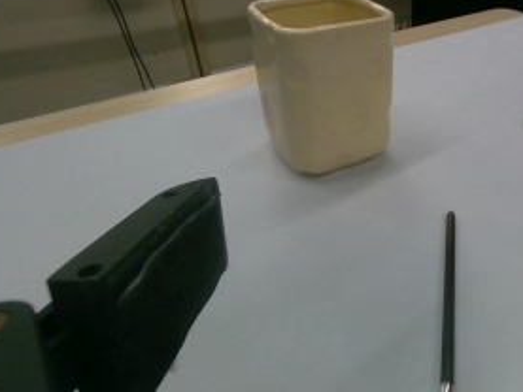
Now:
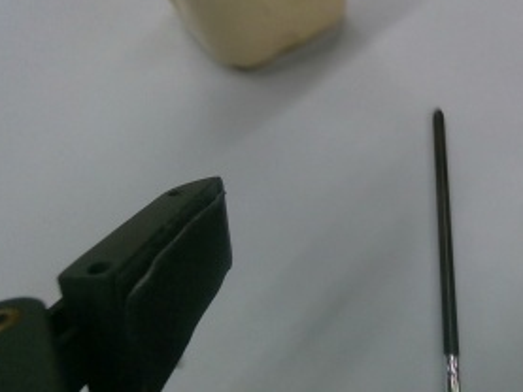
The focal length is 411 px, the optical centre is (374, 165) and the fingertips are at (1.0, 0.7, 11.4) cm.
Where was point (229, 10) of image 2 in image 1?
[309, 128]
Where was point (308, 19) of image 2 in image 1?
[360, 147]
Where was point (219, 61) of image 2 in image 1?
[293, 168]
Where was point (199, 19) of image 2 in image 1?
[287, 135]
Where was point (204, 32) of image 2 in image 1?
[288, 145]
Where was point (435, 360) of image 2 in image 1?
[433, 386]
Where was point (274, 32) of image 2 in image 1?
[335, 151]
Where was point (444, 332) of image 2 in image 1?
[442, 366]
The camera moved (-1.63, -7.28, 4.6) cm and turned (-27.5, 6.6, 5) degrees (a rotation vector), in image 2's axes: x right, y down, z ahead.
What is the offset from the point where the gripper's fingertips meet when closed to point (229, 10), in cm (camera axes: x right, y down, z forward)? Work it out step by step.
Same point in image 1: (309, 128)
Lens distortion: small
Corrected for the turn = (309, 128) rotated by (27.5, -6.6, -5) degrees = (228, -93)
Parallax in y = -93 - 10 = -103 px
Pixels from centre = -93 - 165 = -258 px
Depth = (focal length * move down - pixels from centre * move ahead) / parallax = (411 * (-7.28) - (-258) * 4.6) / (-103) = (-2992.08 - (-1186.8)) / (-103) = -1805.28 / (-103) = 17.5 cm
Right of the camera = (x - centre x) * depth / focal length = (229 - 374) * 17.5 / 411 = -6.2 cm
Down from the camera = (y - centre y) * depth / focal length = (10 - 165) * 17.5 / 411 = -6.6 cm
From the fingertips = (right, down, depth) - fingertips = (-6.2, -6.6, 17.5) - (1.0, 0.7, 11.4) = (-7.2, -7.3, 6.1) cm
Between the fingers? no
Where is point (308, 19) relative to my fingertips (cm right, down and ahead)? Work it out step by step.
Same point in image 1: (360, 147)
Lens distortion: small
Corrected for the turn = (360, 147) rotated by (27.5, -6.6, -5) degrees = (294, -70)
Parallax in y = -70 - 19 = -89 px
Pixels from centre = -70 - 165 = -235 px
Depth = (focal length * move down - pixels from centre * move ahead) / parallax = (411 * (-7.28) - (-235) * 4.6) / (-89) = (-2992.08 - (-1081)) / (-89) = -1911.08 / (-89) = 21.5 cm
Right of the camera = (x - centre x) * depth / focal length = (308 - 374) * 21.5 / 411 = -3.5 cm
Down from the camera = (y - centre y) * depth / focal length = (19 - 165) * 21.5 / 411 = -7.6 cm
From the fingertips = (right, down, depth) - fingertips = (-3.5, -7.6, 21.5) - (1.0, 0.7, 11.4) = (-4.5, -8.3, 10.1) cm
Between the fingers? no
